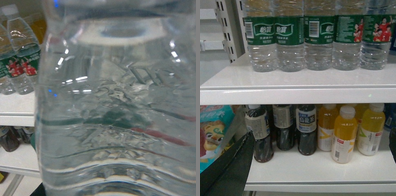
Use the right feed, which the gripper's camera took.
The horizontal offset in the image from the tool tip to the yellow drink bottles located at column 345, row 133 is 10.1 centimetres to the right.
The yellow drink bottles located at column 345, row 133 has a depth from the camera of 45.2 centimetres.
